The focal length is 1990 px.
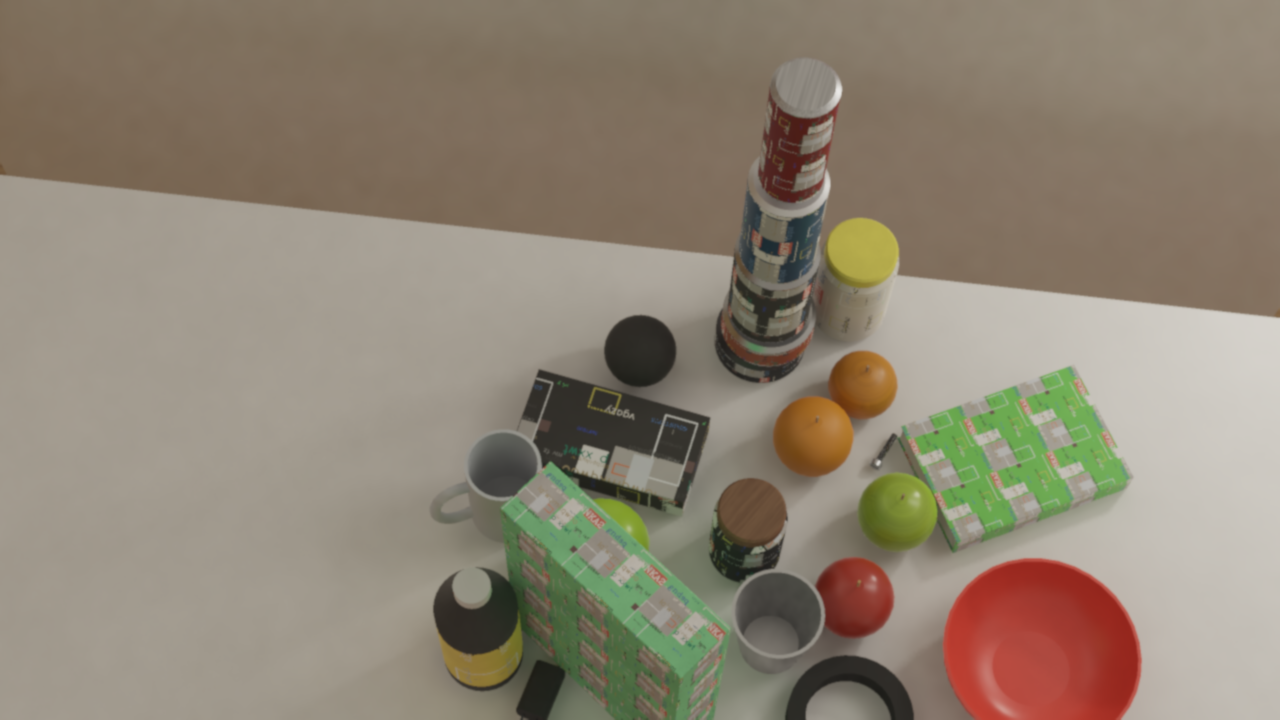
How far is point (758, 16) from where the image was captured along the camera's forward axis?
1.88m

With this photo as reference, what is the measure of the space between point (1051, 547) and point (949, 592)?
10.4cm

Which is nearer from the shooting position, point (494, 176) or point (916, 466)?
point (916, 466)

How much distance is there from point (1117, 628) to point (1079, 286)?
64.9 cm

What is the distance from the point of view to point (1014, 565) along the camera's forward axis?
1.72 meters

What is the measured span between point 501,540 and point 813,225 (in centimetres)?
41.0

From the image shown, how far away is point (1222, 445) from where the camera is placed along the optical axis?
1.83m

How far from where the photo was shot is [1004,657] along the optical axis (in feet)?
5.68

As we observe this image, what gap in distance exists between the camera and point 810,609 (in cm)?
169.1

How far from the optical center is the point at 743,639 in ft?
5.42

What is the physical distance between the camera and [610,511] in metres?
1.71

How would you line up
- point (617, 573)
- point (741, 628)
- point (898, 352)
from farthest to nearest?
point (898, 352) > point (741, 628) > point (617, 573)

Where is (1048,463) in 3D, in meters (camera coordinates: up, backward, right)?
(-0.093, -1.787, 0.368)

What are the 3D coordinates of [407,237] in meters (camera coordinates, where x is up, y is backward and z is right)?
(0.118, -1.907, -0.223)

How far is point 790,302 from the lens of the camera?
67.51 inches

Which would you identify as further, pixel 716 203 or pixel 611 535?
pixel 716 203

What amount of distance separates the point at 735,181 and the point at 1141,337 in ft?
1.62

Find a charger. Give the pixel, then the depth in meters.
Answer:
[540,691], 1.691 meters

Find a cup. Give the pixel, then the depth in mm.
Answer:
[776, 619], 1744 mm
